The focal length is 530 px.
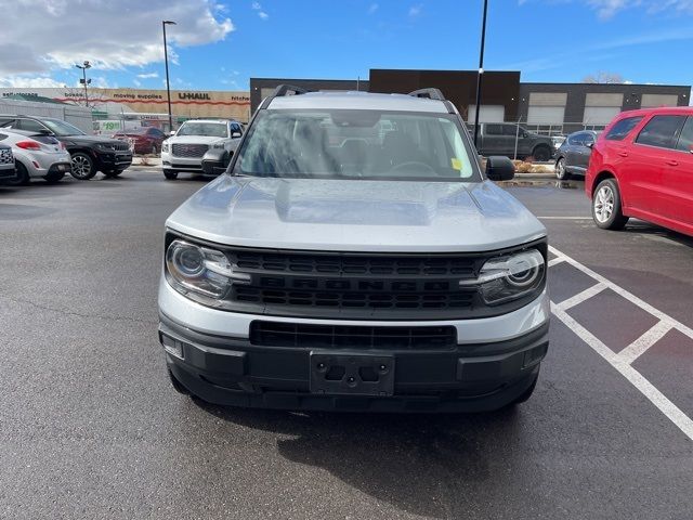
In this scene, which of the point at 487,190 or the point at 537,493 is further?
the point at 487,190

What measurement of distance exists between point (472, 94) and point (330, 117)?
4459 centimetres

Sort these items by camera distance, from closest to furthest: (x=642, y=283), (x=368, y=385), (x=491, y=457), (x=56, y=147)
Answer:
(x=368, y=385) → (x=491, y=457) → (x=642, y=283) → (x=56, y=147)

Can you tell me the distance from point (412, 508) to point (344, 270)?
1.09 metres

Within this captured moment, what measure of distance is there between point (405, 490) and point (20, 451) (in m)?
1.93

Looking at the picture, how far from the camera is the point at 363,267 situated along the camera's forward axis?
2285mm

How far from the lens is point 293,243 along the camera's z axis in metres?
2.26

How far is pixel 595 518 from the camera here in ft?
7.54

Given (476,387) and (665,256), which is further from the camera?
(665,256)

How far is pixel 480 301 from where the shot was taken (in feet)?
7.73

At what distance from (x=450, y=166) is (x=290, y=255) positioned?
1848 mm

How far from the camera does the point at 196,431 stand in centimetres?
288

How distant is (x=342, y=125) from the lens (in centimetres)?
389

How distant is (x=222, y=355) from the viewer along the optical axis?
2.31m

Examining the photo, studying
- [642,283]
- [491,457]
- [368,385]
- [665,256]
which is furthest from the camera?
[665,256]

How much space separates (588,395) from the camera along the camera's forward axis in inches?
132

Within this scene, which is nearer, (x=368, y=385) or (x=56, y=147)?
(x=368, y=385)

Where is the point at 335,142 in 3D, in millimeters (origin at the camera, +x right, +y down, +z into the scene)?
(-80, -832, 3771)

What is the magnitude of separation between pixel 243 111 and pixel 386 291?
62.1m

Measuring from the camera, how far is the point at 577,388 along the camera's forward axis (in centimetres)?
346

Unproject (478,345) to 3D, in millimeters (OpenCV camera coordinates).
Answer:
(569, 368, 2305)

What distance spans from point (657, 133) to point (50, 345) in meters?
7.75

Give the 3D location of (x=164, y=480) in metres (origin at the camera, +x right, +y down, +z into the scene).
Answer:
(-0.85, 1.03, 2.49)
